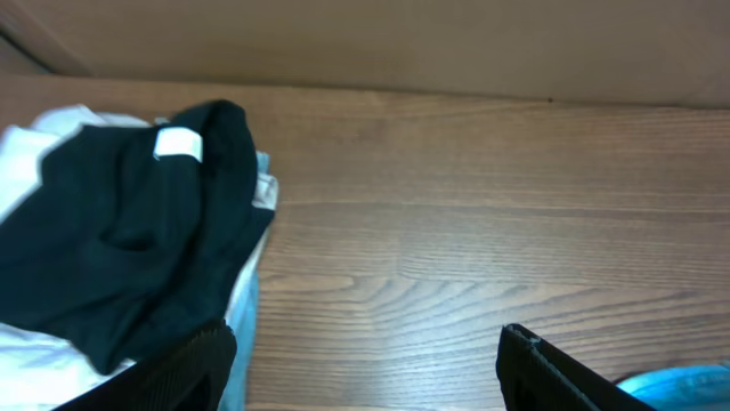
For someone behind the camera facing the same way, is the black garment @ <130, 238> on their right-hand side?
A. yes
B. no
B.
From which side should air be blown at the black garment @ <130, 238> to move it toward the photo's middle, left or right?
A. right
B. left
B.
